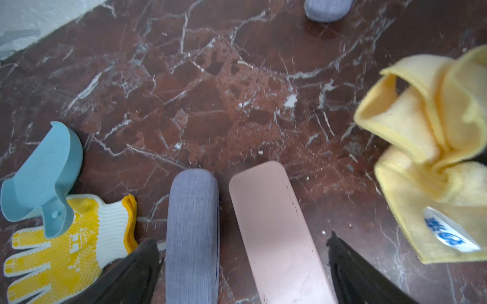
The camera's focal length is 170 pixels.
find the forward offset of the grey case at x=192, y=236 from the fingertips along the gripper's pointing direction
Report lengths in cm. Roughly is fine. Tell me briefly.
About 6 cm, forward only.

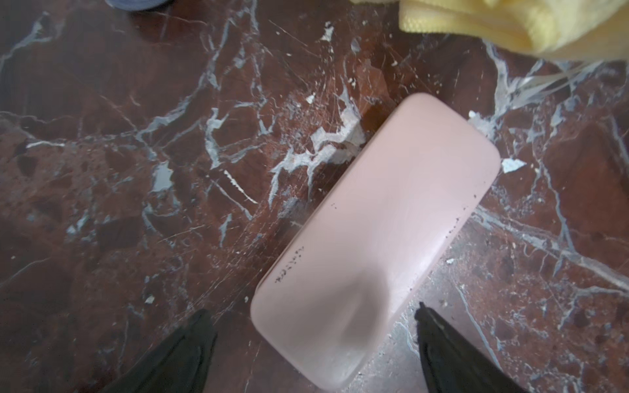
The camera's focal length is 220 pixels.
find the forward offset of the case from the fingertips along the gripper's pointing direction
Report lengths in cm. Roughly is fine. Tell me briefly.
About 4 cm, forward only.

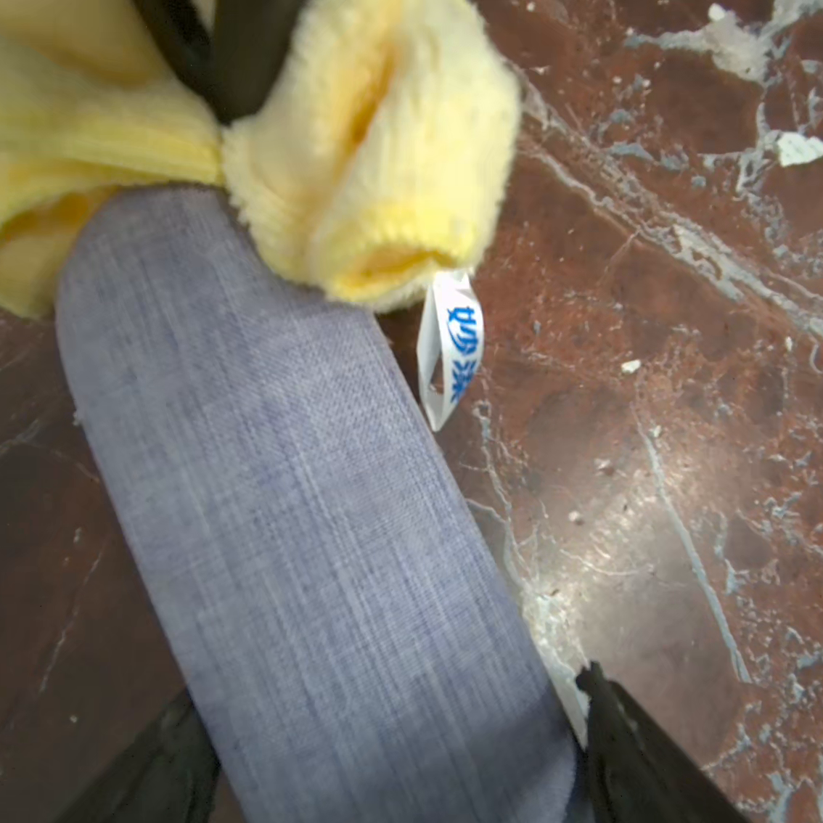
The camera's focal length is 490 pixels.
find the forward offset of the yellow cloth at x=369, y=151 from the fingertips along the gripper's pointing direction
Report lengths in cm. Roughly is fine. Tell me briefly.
About 1 cm, forward only.

